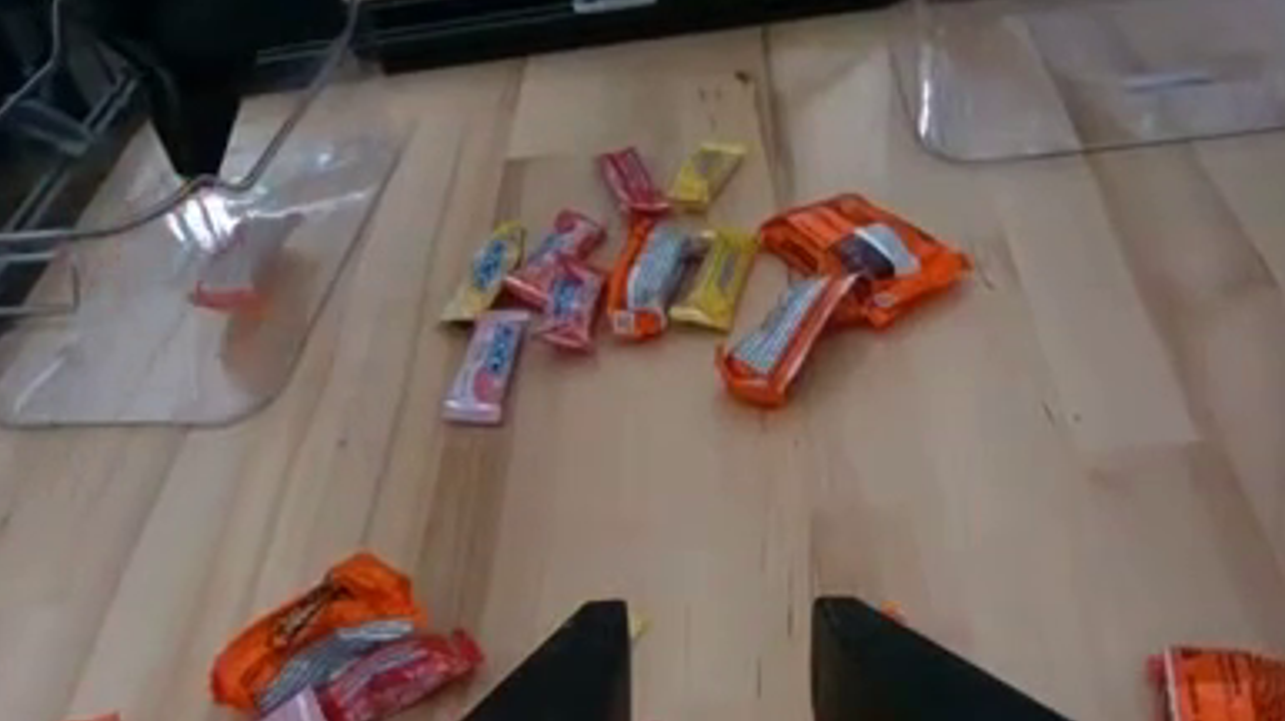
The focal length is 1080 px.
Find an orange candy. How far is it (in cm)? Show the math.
Position in the image: (368, 592)
Edges: (211, 682), (404, 581)
Size in pixels = √((404 − 211)² + (682 − 581)²) = 218 px
Real size ≈ 6.7 cm
Distance = focal length × real size ÷ size in pixels = 1080 × 6.7 ÷ 218 = 33.2 cm
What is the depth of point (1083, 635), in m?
0.322
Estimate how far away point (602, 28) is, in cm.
63.2
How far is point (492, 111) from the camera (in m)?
0.602
